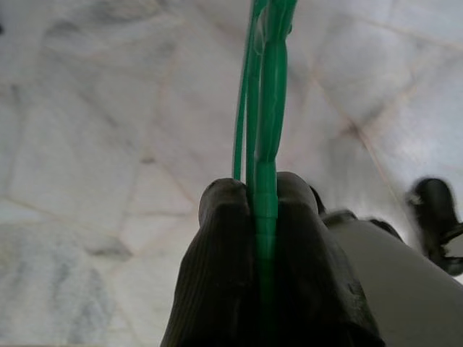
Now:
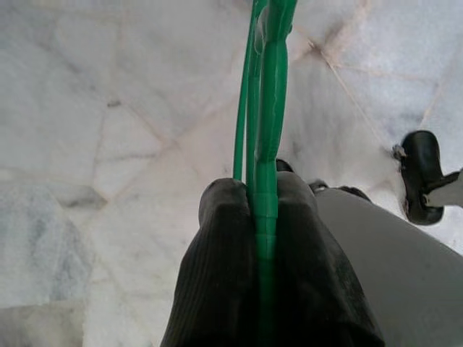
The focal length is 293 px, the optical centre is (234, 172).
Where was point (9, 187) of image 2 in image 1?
[37, 229]
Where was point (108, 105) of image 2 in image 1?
[142, 161]
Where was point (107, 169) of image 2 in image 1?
[135, 223]
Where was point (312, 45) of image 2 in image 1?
[351, 126]
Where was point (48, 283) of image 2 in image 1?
[67, 325]
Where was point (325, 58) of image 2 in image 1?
[363, 139]
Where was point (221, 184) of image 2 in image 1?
on the gripper
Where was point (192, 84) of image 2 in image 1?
[227, 151]
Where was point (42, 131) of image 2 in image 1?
[75, 180]
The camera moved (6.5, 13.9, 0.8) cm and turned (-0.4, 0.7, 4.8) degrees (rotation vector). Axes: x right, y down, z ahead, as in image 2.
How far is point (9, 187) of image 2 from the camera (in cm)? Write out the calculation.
Same point in image 1: (37, 229)
Lens distortion: small
Corrected for the turn = (37, 229) rotated by (0.4, -0.7, -4.8) degrees = (38, 244)
Disparity in y = 244 - 187 = 57 px
Pixels from centre = 244 - 172 = 72 px
Depth = (focal length · move down - pixels from centre · move ahead) / disparity = (293 · 13.9 - 72 · 0.8) / 57 = (4072.7 - 57.6) / 57 = 4015.1 / 57 = 70.4 cm
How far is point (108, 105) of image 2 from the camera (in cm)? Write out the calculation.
Same point in image 1: (142, 161)
Lens distortion: small
Corrected for the turn = (142, 161) rotated by (0.4, -0.7, -4.8) degrees = (137, 167)
Disparity in y = 167 - 105 = 62 px
Pixels from centre = 167 - 172 = -5 px
Depth = (focal length · move down - pixels from centre · move ahead) / disparity = (293 · 13.9 - (-5) · 0.8) / 62 = (4072.7 - (-4)) / 62 = 4076.7 / 62 = 65.8 cm
